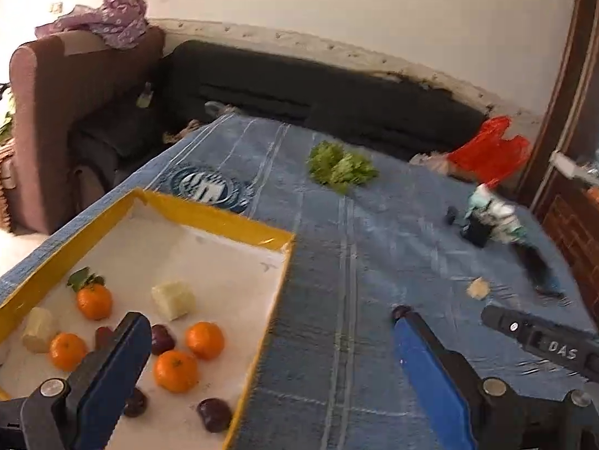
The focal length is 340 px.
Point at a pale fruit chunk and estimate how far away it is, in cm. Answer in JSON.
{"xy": [172, 297], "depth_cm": 30.4}
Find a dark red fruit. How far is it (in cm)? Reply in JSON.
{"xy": [215, 412], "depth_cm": 22.6}
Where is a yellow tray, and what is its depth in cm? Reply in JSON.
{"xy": [148, 240], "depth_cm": 40.3}
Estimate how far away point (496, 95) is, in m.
1.51
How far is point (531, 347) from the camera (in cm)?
14.7
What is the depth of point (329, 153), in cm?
68.8
